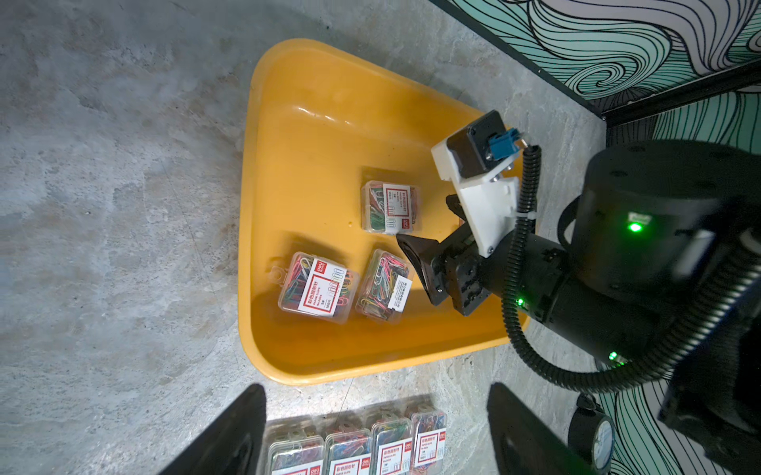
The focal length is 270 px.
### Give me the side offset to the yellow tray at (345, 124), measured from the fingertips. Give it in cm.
3.3 cm left

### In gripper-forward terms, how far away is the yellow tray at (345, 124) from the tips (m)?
0.253 m

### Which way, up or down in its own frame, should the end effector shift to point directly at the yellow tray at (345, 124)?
up

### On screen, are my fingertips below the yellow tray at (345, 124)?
yes

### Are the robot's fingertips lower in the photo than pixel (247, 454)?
no

